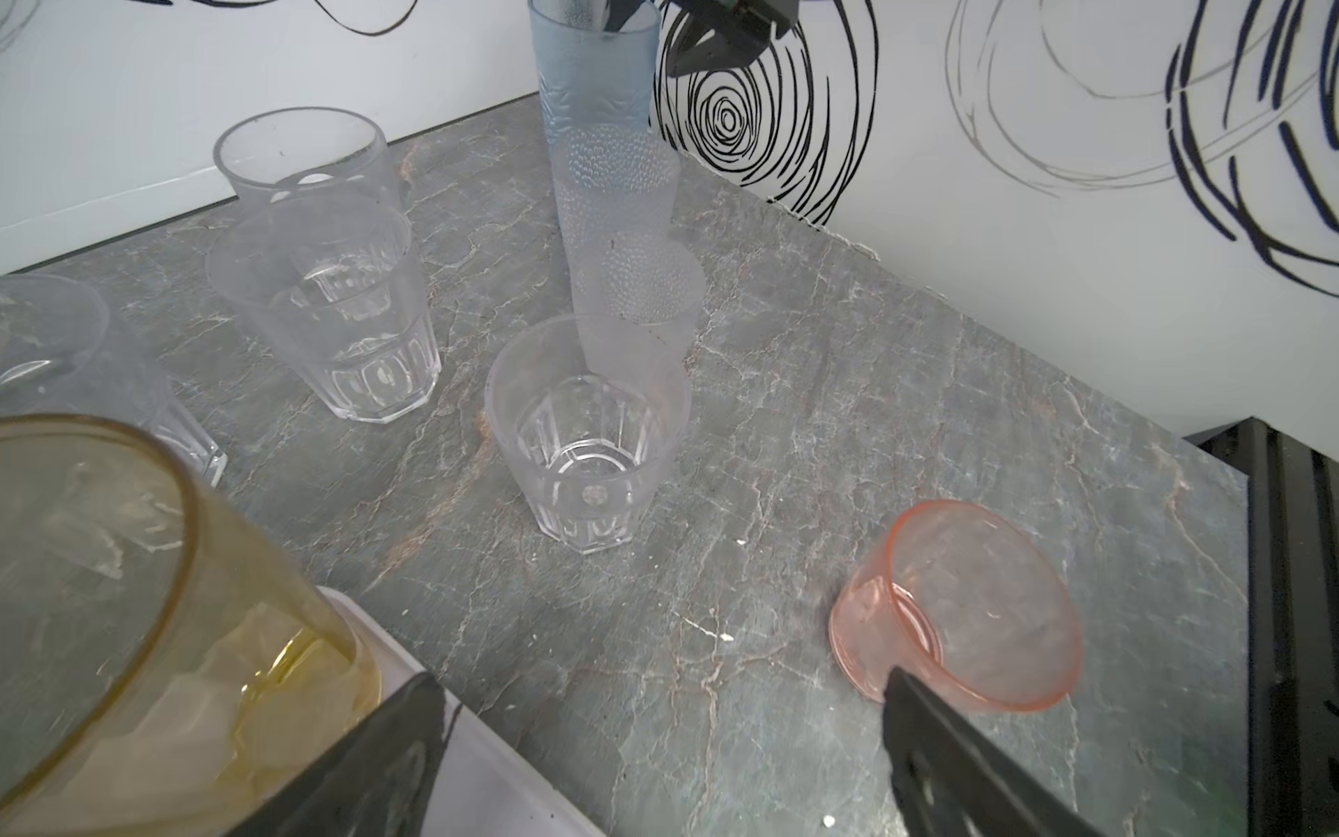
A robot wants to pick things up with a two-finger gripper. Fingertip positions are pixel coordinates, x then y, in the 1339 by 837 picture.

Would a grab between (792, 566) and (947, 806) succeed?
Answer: No

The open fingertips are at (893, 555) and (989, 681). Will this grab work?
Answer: No

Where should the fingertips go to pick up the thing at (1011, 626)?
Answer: [[875, 516], [1013, 741]]

